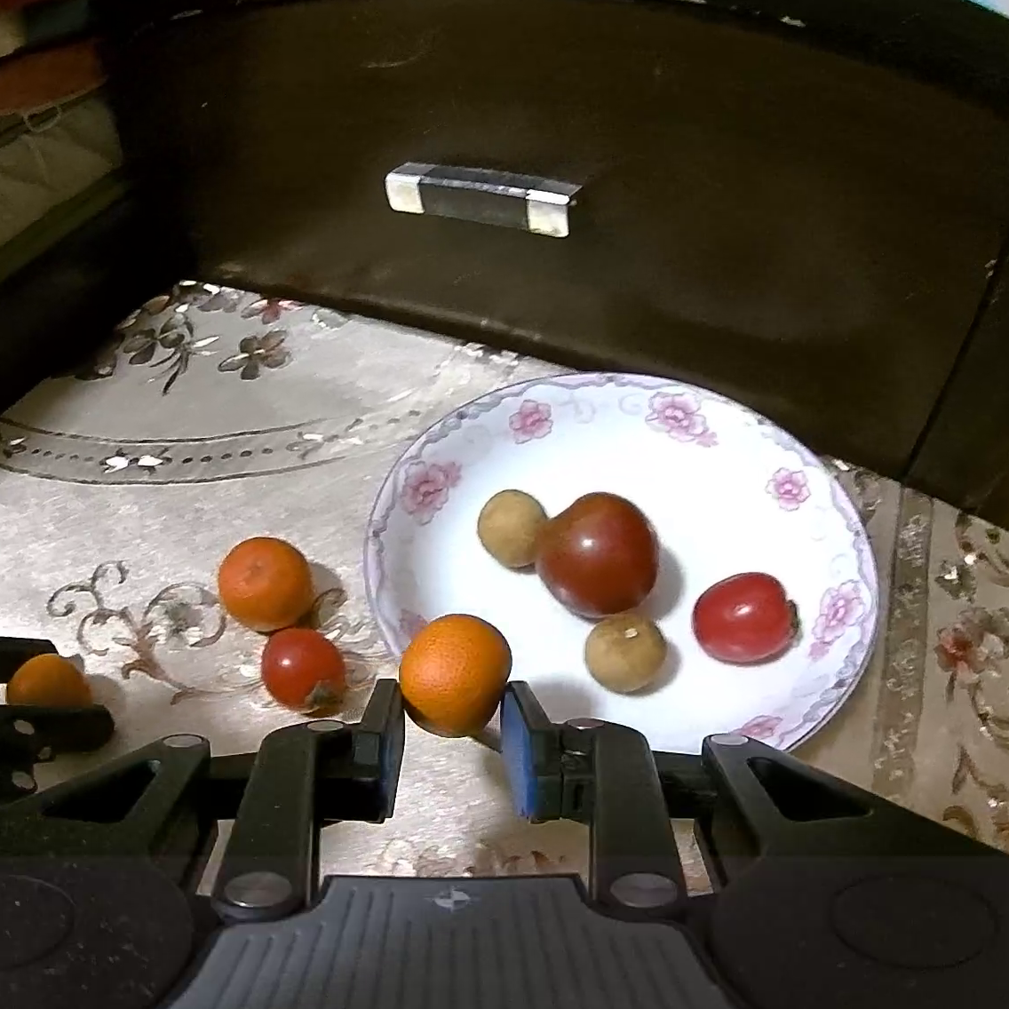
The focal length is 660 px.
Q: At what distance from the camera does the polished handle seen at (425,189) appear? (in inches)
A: 10.7
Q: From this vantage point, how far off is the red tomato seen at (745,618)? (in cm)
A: 19.8
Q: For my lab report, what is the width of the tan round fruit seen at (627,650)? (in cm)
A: 2.5
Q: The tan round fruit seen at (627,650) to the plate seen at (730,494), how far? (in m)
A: 0.100
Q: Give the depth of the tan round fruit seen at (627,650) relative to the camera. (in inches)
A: 7.7
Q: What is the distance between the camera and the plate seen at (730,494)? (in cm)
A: 25.6
